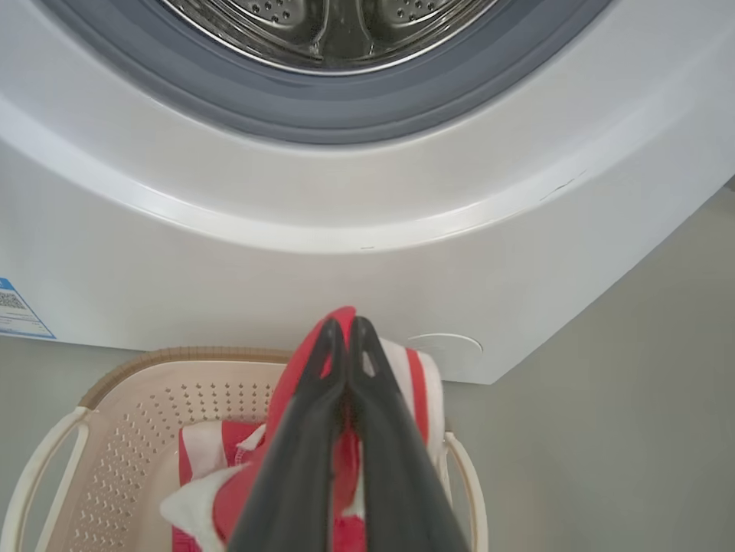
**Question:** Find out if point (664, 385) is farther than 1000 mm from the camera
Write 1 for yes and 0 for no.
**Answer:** 0

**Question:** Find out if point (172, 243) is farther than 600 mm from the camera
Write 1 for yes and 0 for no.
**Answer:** 0

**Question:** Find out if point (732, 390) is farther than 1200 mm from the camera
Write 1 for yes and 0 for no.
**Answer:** 0

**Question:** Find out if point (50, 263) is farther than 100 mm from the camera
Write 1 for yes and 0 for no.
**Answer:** 1

